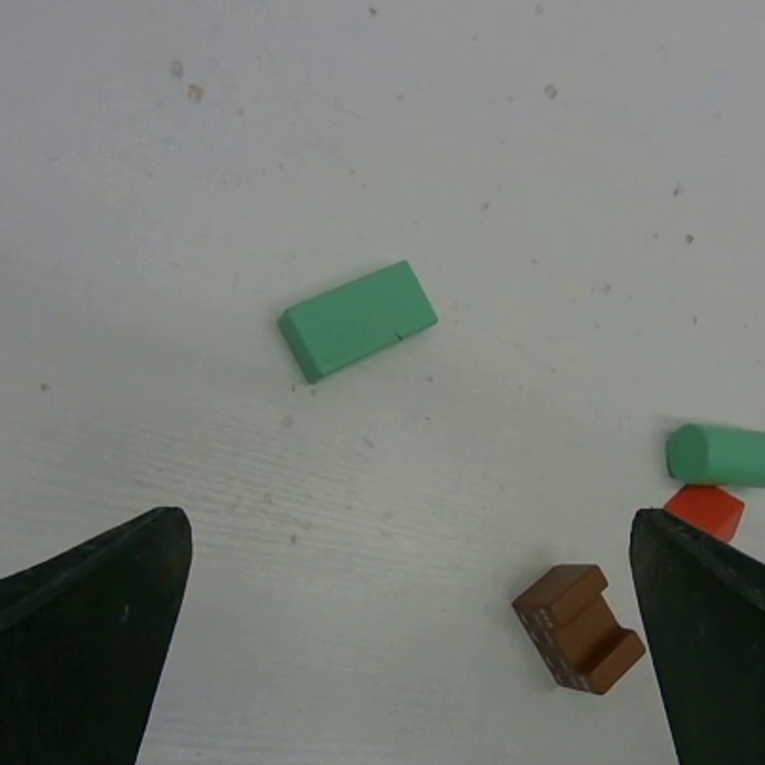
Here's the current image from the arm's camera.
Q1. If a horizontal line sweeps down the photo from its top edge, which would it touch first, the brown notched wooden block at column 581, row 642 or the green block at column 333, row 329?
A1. the green block

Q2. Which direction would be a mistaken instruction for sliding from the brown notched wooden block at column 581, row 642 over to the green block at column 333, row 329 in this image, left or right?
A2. right

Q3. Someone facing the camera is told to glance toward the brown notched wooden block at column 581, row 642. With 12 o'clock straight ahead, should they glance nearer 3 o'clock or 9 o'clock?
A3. 9 o'clock

